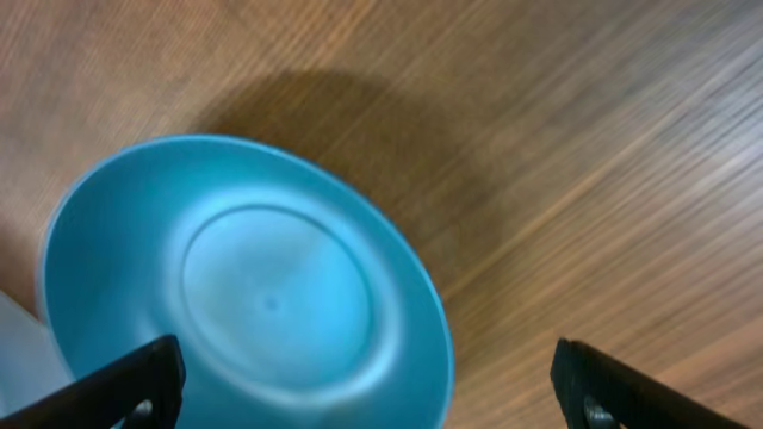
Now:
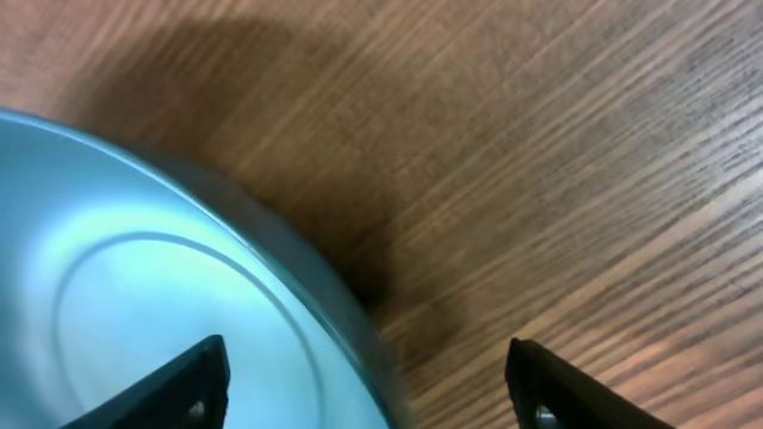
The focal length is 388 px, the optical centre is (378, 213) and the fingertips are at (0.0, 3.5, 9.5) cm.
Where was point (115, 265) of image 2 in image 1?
[229, 227]
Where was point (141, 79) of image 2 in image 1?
[253, 107]
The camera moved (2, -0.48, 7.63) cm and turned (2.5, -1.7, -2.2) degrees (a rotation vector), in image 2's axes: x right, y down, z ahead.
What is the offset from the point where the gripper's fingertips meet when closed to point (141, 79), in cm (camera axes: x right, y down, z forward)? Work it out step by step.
Match in image 1: (253, 107)
Lens distortion: small
With the camera's turn undone = (253, 107) rotated by (-2.5, 1.7, 2.2) degrees = (271, 121)
Shift in x = 271 - 141 = 130 px
Pixels from centre = 271 - 378 = -107 px
Depth = (focal length × move right - pixels from centre × move ahead) / shift = (388 × 2 - (-107) × 7.63) / 130 = (776 - (-816.41)) / 130 = 1592.41 / 130 = 12.2 cm
Right of the camera = (x - centre x) × depth / focal length = (141 - 378) × 12.2 / 388 = -7.5 cm
Down from the camera = (y - centre y) × depth / focal length = (79 - 213) × 12.2 / 388 = -4.2 cm
Offset = (right, down, depth) - fingertips = (-7.5, -4.2, 12.2) - (0.0, 3.5, 9.5) = (-7.5, -7.7, 2.7) cm
Is that point where the fingertips would close? no
